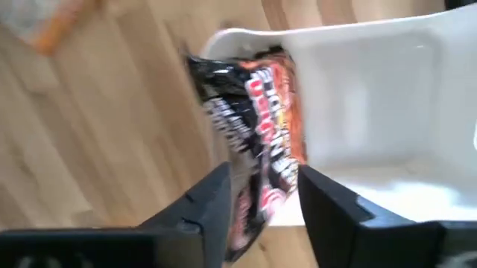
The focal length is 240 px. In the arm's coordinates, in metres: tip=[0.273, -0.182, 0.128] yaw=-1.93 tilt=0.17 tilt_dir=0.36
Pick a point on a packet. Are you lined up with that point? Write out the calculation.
Packet: at (253, 141)
Where the gripper would land: (269, 122)
Offset right in the image ≈ -0.008 m
Offset up in the image ≈ 0.009 m (as if seen from straight overhead; perspective puts the point's pixel below the landing spot)
Image right, in the arm's axes = (cos(yaw), sin(yaw)) = (cos(-1.93), sin(-1.93)) = (-0.352, -0.936)
Image up, in the arm's axes = (-sin(yaw), cos(yaw)) = (0.936, -0.352)
Move = offset right · image right + offset up · image up = -0.008 · (-0.352, -0.936) + 0.009 · (0.936, -0.352) = (0.011, 0.004) m
Target = tip + move = (0.273, -0.182) + (0.011, 0.004) = (0.284, -0.178) m
Length of the move = √(0.011² + 0.004²) = 0.012 m
Lined up (within 0.02 m)? 0.012 < 0.02, so yes
